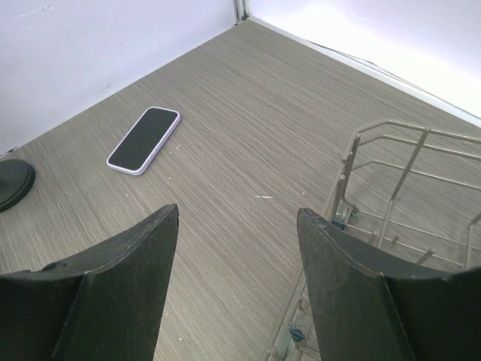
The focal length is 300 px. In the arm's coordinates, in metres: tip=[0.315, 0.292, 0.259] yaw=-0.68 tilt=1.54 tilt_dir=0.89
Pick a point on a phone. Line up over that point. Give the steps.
Phone: pixel (139, 147)
Going straight down, the gripper lands at: (265, 324)
Gap right in the picture: about -0.206 m
Gap up in the picture: about 0.286 m
Picture right, in the arm's axes = (cos(yaw), sin(yaw)) = (cos(-0.68), sin(-0.68)) = (0.778, -0.629)
Picture up, in the arm's axes = (-sin(yaw), cos(yaw)) = (0.629, 0.778)
Move = gap right * picture right + gap up * picture up = -0.206 * (0.778, -0.629) + 0.286 * (0.629, 0.778) = (0.020, 0.352) m
Target = tip + move = (0.315, 0.292) + (0.020, 0.352) = (0.335, 0.644) m
Length of the move = sqrt(0.020^2 + 0.352^2) = 0.353 m
Lined up before moving (within 0.02 m)? 0.353 >= 0.02, so no
